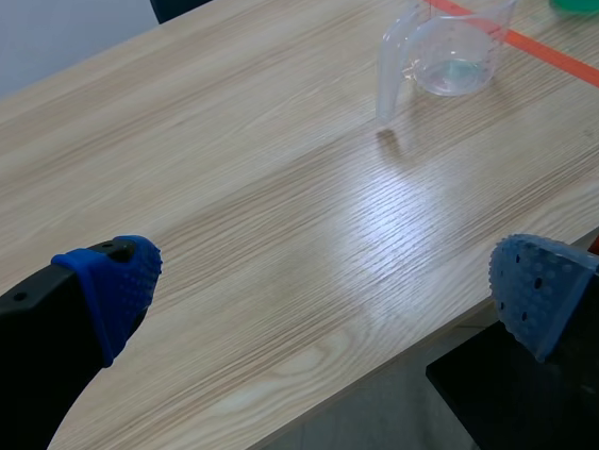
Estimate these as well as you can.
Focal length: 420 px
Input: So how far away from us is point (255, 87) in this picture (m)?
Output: 0.476 meters
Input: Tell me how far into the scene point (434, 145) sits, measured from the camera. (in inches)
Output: 14.6 inches
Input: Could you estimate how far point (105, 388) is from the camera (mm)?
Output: 290 millimeters
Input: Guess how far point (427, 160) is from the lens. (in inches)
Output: 14.3 inches
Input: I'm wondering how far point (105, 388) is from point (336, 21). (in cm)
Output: 47.8 centimeters
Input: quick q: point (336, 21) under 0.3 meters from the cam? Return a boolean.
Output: False
